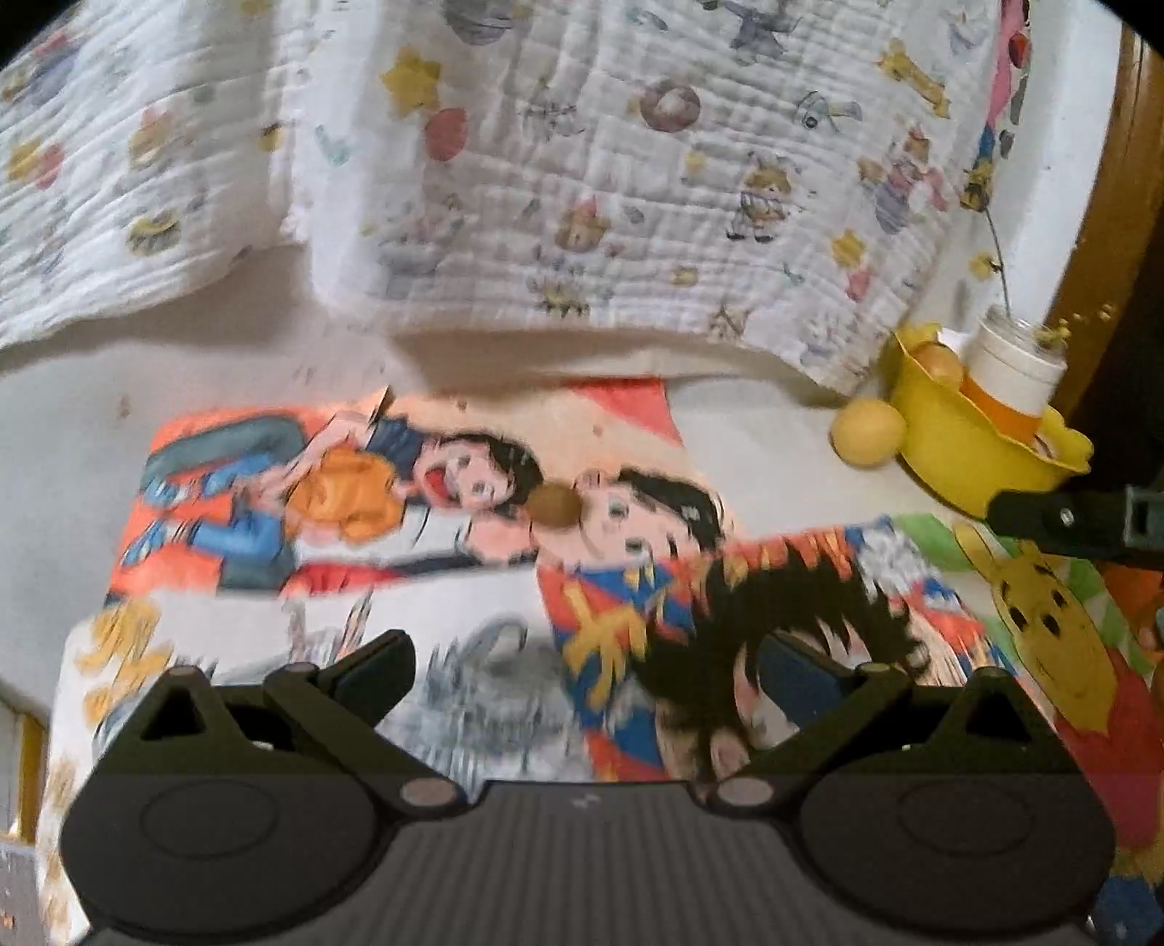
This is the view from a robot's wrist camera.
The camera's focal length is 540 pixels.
What's smaller in real life, the round yellow fruit at x=866, y=431 or the small brown nut-like fruit at x=555, y=503? the small brown nut-like fruit
what move in the camera's directions, left/right, up/down and forward/back, gets the round yellow fruit at x=866, y=431 to where the yellow bowl at x=955, y=451 is? right 6.6cm; down 1.6cm; back 3.4cm
Is the round yellow fruit at x=866, y=431 to the right of the small brown nut-like fruit at x=555, y=503 or to the left of it, in the image? right
